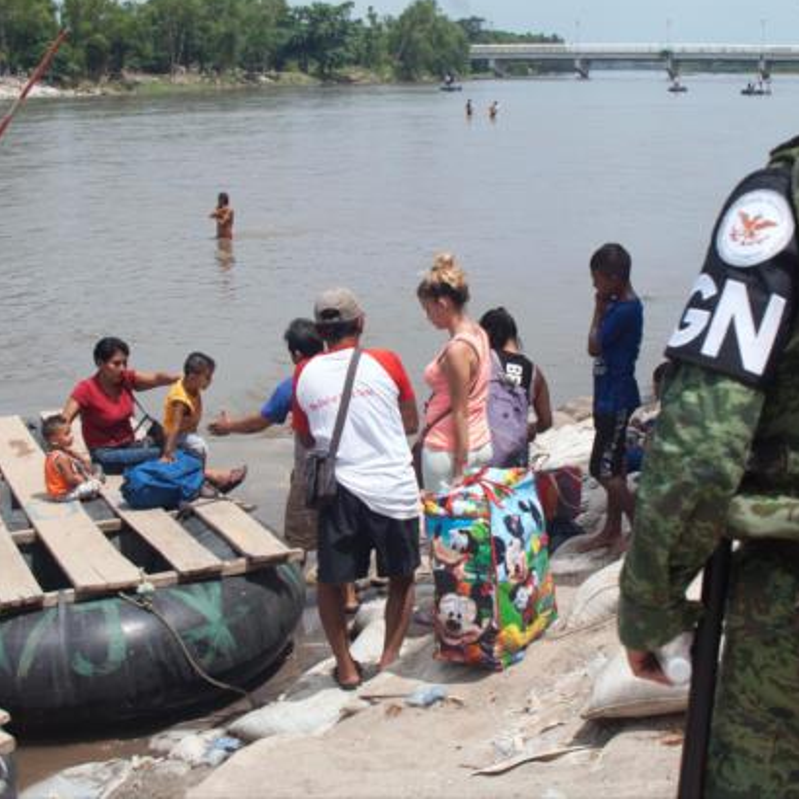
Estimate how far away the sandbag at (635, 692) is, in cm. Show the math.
Edges: (589, 687), (688, 687)
Physical size ~ 34.1 cm
Size in pixels = 688 - 589 = 99 px
Focal length ~ 1380 px
Depth = focal length * physical size / size in pixels = 1380 * 34.1 / 99 = 475.3 cm
